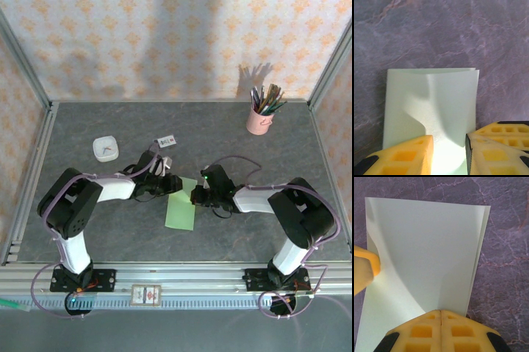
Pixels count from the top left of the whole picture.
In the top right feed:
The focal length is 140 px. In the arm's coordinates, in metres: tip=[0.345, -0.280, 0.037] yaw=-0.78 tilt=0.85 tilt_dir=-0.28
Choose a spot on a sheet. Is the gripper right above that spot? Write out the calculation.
Sheet: at (431, 102)
Spot straight below the gripper: (432, 133)
Gap right in the picture ≈ -0.001 m
Gap up in the picture ≈ 0.024 m
Picture right, in the arm's axes = (cos(yaw), sin(yaw)) = (cos(-0.78), sin(-0.78)) = (0.711, -0.703)
Picture up, in the arm's axes = (-sin(yaw), cos(yaw)) = (0.703, 0.711)
Move = gap right × picture right + gap up × picture up = -0.001 × (0.711, -0.703) + 0.024 × (0.703, 0.711) = (0.016, 0.018) m
Target = tip + move = (0.345, -0.280) + (0.016, 0.018) = (0.361, -0.262) m
Distance to move = √(0.016² + 0.018²) = 0.024 m
Lined up (within 0.02 m)? 0.024 ≥ 0.02, so no
